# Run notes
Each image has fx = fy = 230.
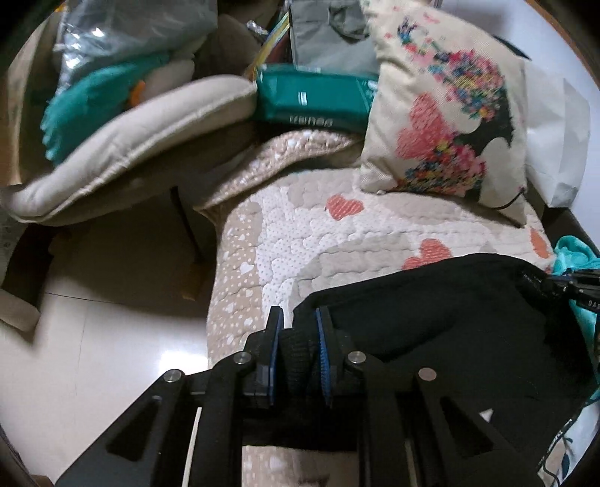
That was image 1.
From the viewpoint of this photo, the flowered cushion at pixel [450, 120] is 8.3 in away.
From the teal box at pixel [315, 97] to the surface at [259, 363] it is 13.1 in.
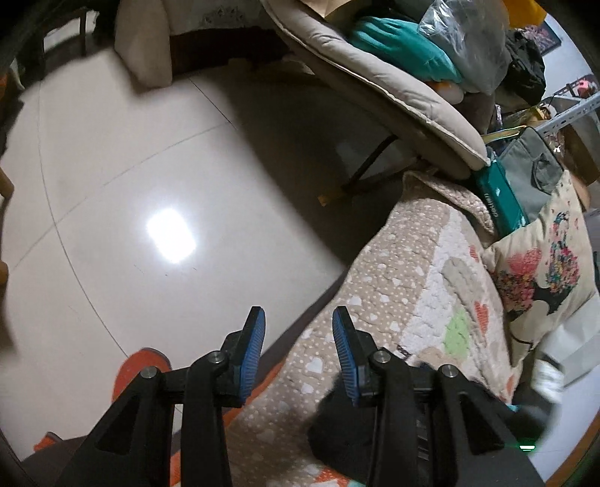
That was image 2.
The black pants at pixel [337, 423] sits 7.1 in from the camera.
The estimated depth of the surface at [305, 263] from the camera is 24.5 in.
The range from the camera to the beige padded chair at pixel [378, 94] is 12.6 in.
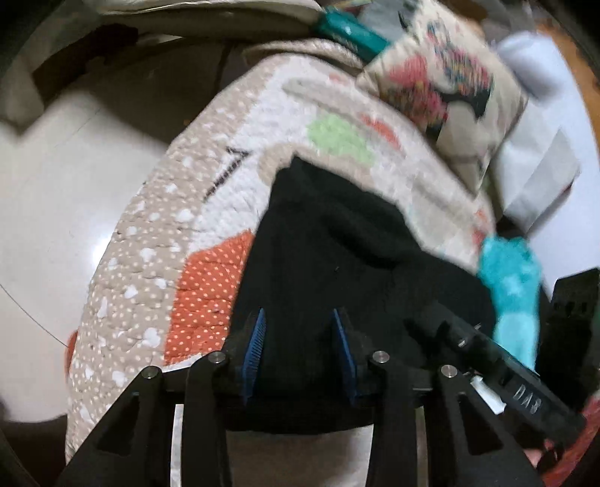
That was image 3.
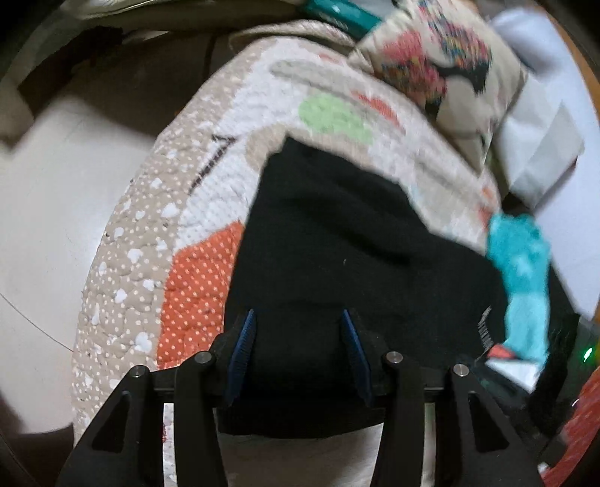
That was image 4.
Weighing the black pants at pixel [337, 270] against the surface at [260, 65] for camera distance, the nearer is the black pants at pixel [337, 270].
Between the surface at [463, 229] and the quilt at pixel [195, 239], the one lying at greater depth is the surface at [463, 229].
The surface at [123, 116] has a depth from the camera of 18.2 in.
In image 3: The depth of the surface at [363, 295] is 6.4 in.
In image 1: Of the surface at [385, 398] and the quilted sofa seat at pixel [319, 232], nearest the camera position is the surface at [385, 398].
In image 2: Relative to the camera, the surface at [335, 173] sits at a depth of 30.4 in.
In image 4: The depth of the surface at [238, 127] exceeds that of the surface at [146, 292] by 2.3 in.
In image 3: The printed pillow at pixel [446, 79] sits 11.1 in from the camera.
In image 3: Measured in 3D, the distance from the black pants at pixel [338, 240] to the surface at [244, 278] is 2.8 in.
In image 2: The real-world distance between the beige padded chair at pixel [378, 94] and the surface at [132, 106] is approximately 28.6 in.
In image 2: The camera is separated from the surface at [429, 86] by 12.9 in.
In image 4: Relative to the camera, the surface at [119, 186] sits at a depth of 16.7 in.
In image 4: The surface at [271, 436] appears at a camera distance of 4.2 in.
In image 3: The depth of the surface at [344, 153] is 9.8 in.
